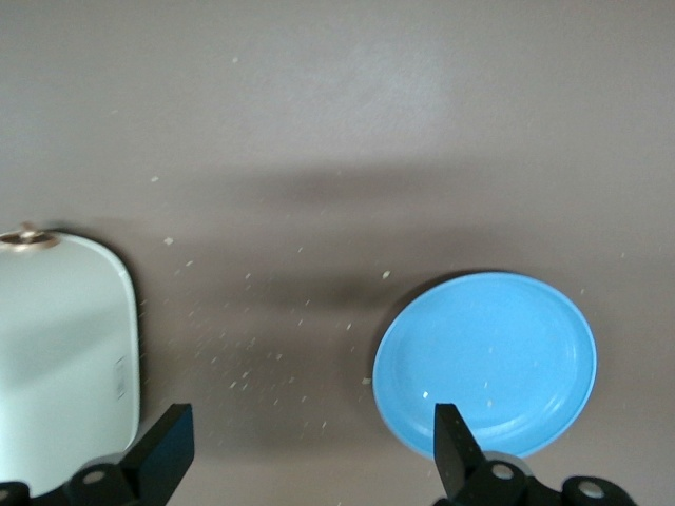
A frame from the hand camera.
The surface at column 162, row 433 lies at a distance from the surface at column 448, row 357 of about 0.30 m.
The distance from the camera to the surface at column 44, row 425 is 0.27 m.
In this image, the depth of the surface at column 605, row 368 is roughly 0.39 m.
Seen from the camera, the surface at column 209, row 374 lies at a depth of 0.40 m.
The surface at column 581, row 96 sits 0.32 m from the camera.
